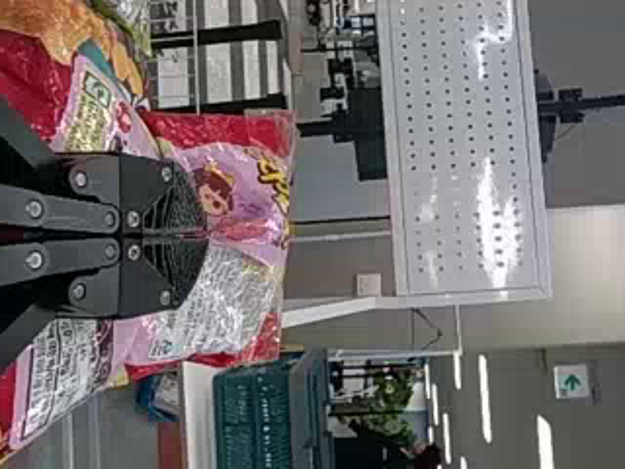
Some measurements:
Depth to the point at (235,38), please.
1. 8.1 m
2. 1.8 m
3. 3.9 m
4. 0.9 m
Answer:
2
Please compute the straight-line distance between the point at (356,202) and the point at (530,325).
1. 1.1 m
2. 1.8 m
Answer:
1
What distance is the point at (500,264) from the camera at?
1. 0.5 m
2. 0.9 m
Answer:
1
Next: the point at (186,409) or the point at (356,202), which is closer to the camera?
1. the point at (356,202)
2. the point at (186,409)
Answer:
2
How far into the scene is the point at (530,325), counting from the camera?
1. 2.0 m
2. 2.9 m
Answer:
1
